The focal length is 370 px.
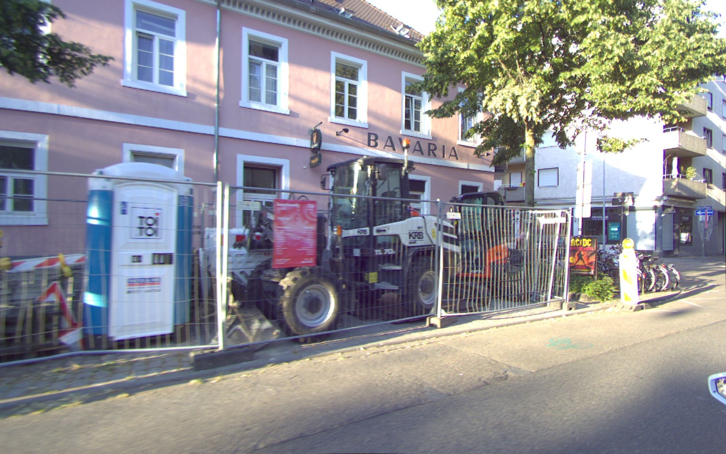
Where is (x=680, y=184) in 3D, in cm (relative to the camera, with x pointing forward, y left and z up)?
(2493, -2103, 292)

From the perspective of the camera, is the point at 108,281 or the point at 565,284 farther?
the point at 565,284

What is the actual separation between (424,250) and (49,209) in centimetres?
909

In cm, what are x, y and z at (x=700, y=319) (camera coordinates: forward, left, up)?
(682, -613, -157)

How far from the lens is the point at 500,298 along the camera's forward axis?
27.7 ft

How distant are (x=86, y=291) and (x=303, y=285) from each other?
2.59 m

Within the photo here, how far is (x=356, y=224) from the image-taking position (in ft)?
19.8

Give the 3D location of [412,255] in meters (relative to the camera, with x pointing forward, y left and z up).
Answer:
(6.33, -0.79, -0.41)

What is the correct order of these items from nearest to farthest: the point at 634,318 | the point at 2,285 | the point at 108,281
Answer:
the point at 108,281, the point at 2,285, the point at 634,318

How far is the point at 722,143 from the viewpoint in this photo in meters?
31.0

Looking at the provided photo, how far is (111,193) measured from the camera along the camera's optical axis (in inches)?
181

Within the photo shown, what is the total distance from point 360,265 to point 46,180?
8.13 m

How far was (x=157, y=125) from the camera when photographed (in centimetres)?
1022

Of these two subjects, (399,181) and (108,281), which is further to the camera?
(399,181)

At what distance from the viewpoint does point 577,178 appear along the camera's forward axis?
960cm

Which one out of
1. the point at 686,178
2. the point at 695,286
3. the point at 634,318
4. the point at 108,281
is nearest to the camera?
the point at 108,281

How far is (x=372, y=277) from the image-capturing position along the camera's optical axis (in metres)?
6.26

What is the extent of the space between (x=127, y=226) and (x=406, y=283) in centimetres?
402

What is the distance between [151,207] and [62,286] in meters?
1.84

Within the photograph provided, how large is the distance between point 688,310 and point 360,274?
22.3ft

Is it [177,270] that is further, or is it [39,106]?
[39,106]

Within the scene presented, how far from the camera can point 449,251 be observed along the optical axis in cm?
681

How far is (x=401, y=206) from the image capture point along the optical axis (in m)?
6.48
